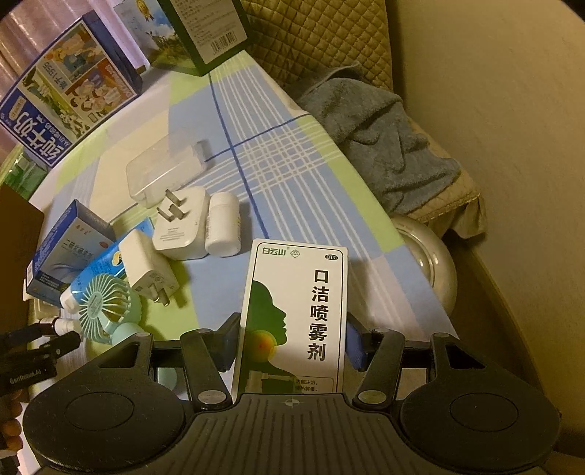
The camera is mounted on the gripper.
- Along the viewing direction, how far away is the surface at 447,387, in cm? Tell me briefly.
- The surface at 447,387 lies at roughly 5.5 cm from the camera.
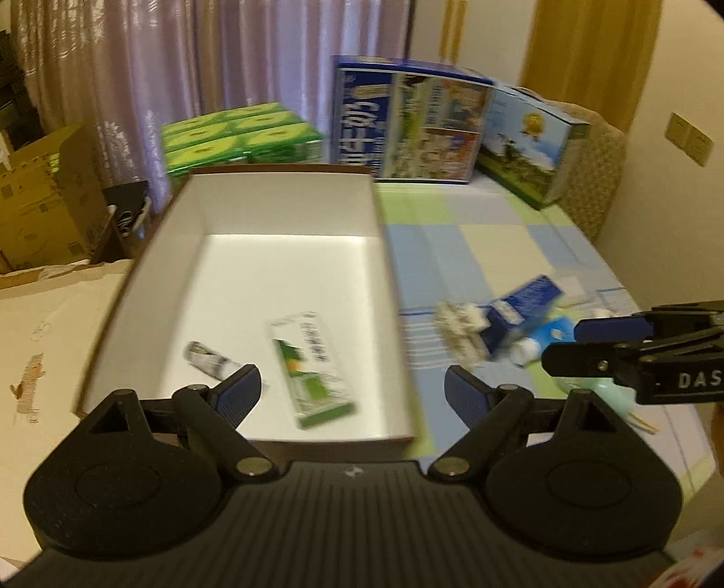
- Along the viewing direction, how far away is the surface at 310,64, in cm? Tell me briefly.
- The surface at 310,64 lies at roughly 119.6 cm from the camera.
